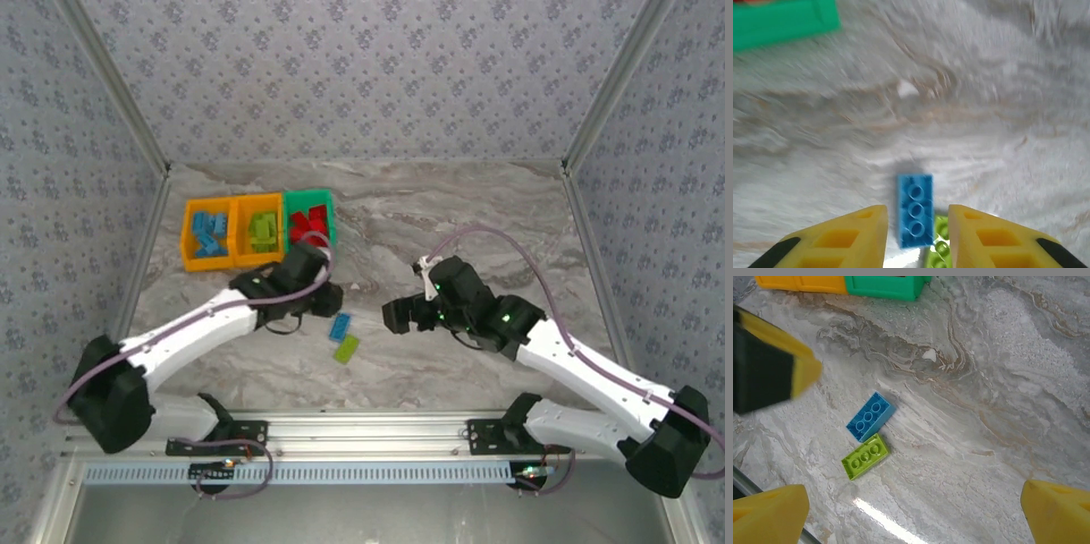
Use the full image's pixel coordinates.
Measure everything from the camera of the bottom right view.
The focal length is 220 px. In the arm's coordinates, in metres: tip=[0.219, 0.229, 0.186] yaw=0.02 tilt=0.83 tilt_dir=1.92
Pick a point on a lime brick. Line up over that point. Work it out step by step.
Lime brick: at (865, 456)
Where the gripper would land: (965, 486)
Offset right in the picture ≈ -0.125 m
Offset up in the picture ≈ 0.042 m
Picture right, in the arm's axes = (cos(yaw), sin(yaw)) = (cos(0.02), sin(0.02)) = (1.000, 0.020)
Picture up, in the arm's axes = (-sin(yaw), cos(yaw)) = (-0.020, 1.000)
Move = offset right × picture right + offset up × picture up = -0.125 × (1.000, 0.020) + 0.042 × (-0.020, 1.000) = (-0.126, 0.040) m
Goal = tip + move = (0.219, 0.229) + (-0.126, 0.040) = (0.093, 0.269) m
Length of the move = √((-0.126)² + 0.040²) = 0.132 m
Already lined up (within 0.02 m)? 0.132 ≥ 0.02, so no
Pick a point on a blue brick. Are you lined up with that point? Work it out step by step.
Blue brick: at (871, 417)
Where the gripper would land: (965, 486)
Offset right in the picture ≈ -0.115 m
Offset up in the picture ≈ 0.092 m
Picture right, in the arm's axes = (cos(yaw), sin(yaw)) = (cos(0.02), sin(0.02)) = (1.000, 0.020)
Picture up, in the arm's axes = (-sin(yaw), cos(yaw)) = (-0.020, 1.000)
Move = offset right × picture right + offset up × picture up = -0.115 × (1.000, 0.020) + 0.092 × (-0.020, 1.000) = (-0.117, 0.090) m
Goal = tip + move = (0.219, 0.229) + (-0.117, 0.090) = (0.102, 0.319) m
Length of the move = √((-0.117)² + 0.090²) = 0.148 m
Lined up (within 0.02 m)? 0.148 ≥ 0.02, so no
